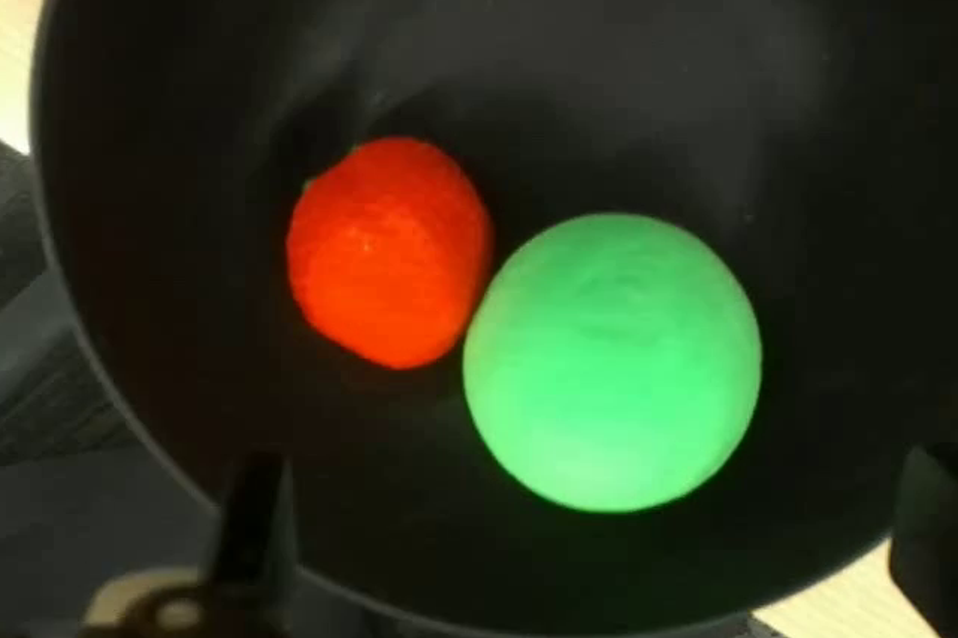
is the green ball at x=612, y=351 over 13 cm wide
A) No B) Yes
A
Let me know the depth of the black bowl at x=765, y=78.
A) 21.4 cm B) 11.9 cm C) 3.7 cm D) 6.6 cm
A
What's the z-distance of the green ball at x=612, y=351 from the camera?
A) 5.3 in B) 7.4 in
B
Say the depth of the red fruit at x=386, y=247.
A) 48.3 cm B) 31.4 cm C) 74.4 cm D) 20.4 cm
D
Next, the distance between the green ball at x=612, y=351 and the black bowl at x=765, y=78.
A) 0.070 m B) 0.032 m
A
